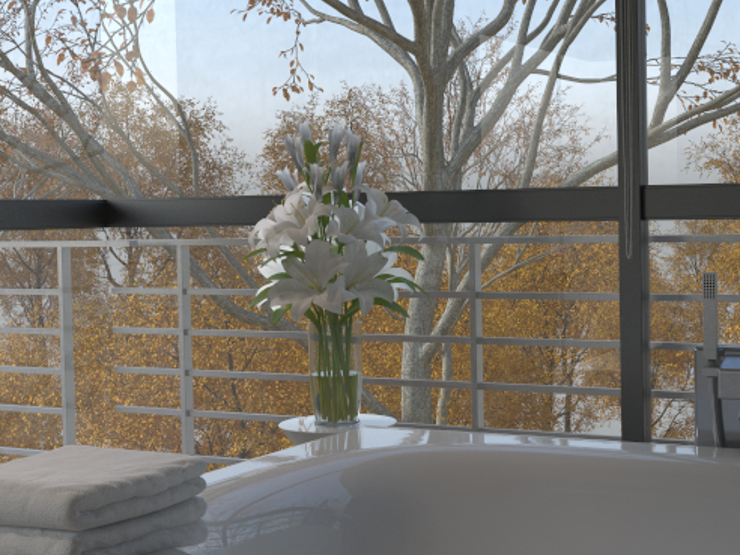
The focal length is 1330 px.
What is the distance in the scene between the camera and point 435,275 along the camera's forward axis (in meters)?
17.0

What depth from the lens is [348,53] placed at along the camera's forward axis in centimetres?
614

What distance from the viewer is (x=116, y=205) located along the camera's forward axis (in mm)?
4407

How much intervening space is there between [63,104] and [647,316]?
422 inches

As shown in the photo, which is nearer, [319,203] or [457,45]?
[319,203]

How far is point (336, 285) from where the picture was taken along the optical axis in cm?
328

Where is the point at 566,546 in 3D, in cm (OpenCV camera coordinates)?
(41, 56, 277)

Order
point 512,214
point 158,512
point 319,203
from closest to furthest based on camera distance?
point 158,512, point 319,203, point 512,214

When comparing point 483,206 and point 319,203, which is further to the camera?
point 483,206

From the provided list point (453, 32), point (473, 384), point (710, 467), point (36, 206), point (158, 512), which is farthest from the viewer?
point (453, 32)

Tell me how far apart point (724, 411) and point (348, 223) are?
106 centimetres

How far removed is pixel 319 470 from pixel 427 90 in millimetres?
13414

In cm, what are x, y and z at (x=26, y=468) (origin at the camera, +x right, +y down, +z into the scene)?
(-54, 30, 216)

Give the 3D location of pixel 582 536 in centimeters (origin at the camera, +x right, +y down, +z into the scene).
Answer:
(44, 54, 276)

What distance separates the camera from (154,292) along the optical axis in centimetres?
921

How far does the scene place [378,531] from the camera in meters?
2.81

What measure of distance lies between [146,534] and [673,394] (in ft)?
16.4

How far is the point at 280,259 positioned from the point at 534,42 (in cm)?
248

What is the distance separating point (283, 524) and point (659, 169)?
306cm

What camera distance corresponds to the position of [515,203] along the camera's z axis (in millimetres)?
3687

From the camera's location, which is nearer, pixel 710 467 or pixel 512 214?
pixel 710 467

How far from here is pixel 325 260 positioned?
3.32m

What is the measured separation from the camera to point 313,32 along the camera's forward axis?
20.7ft
